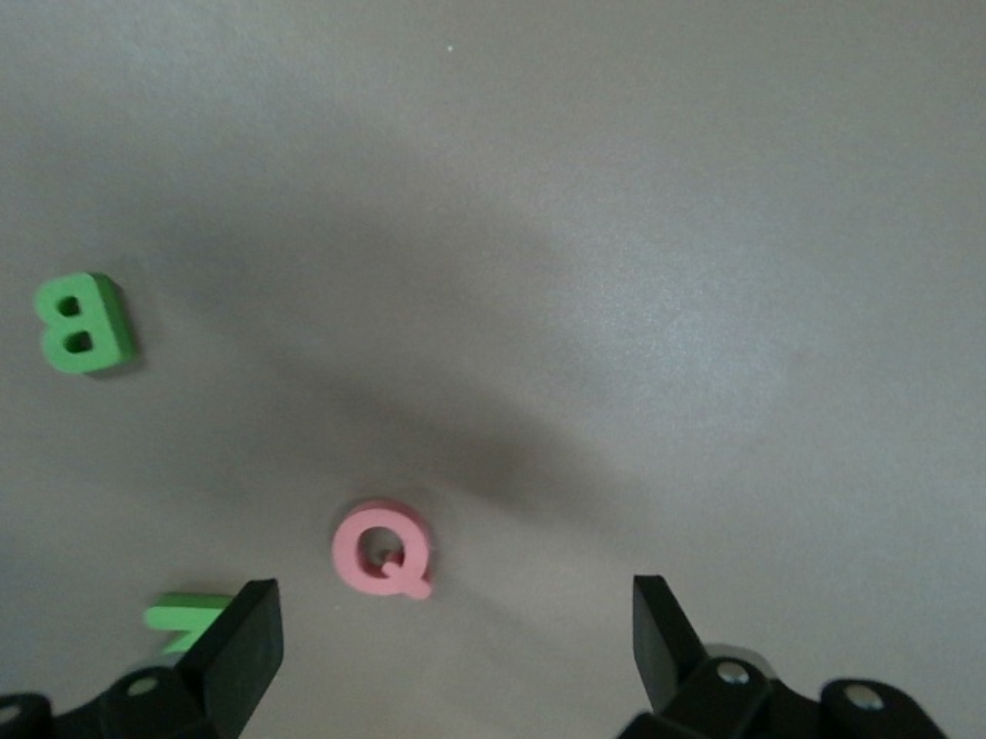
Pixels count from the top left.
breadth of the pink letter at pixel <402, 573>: 33 mm
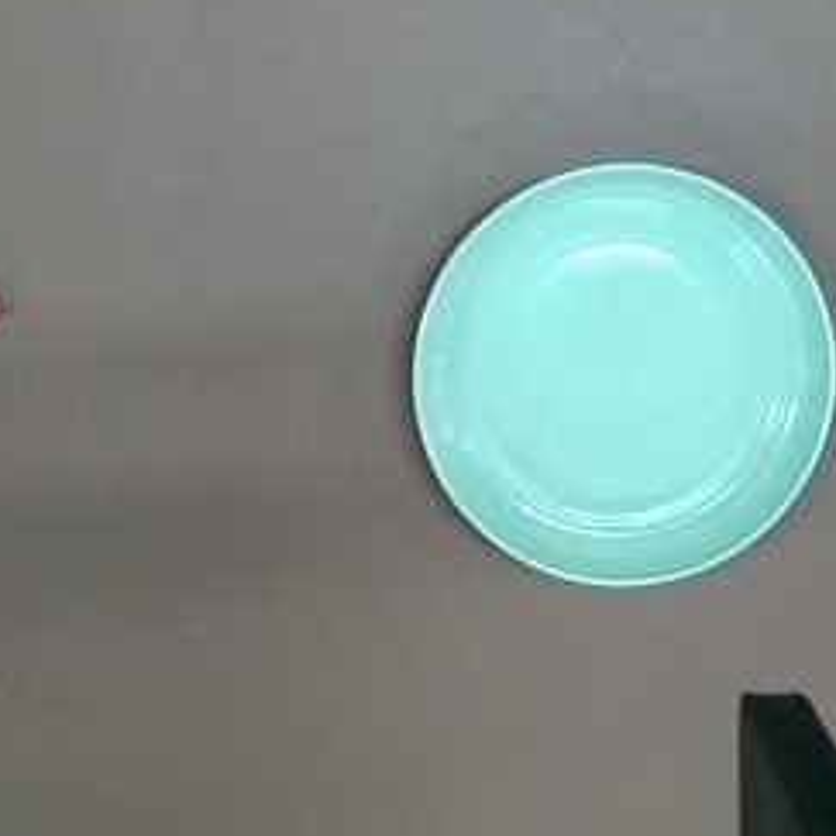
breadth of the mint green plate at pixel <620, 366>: 196 mm
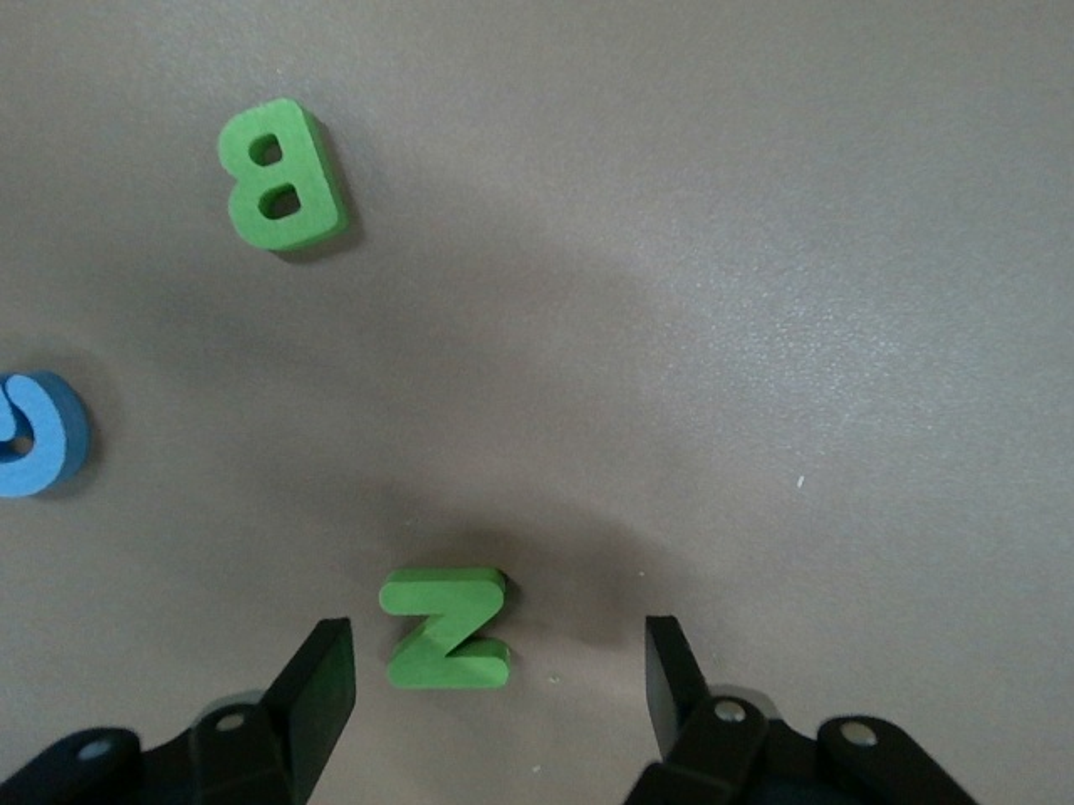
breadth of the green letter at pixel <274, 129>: 23 mm
